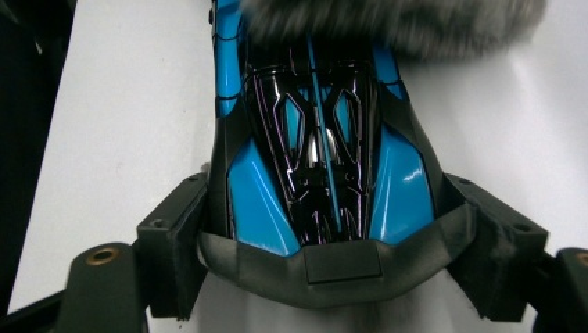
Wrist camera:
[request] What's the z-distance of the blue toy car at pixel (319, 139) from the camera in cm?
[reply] Approx. 7.6 cm.
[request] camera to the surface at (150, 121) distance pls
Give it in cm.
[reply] Approx. 12.3 cm.
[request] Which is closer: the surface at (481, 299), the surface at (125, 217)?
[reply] The surface at (481, 299).
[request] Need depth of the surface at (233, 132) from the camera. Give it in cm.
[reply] Approx. 7.8 cm.
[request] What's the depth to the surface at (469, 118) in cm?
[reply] Approx. 12.5 cm.
